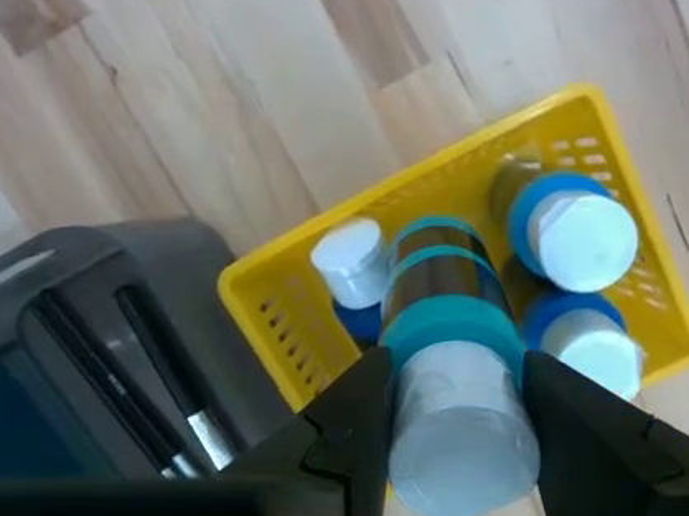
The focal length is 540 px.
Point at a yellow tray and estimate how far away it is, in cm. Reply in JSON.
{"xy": [322, 356], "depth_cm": 24.3}
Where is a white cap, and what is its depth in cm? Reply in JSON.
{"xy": [582, 226], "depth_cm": 14.5}
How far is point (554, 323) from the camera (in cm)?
16.4
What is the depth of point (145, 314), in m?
0.262
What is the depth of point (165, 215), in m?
0.253
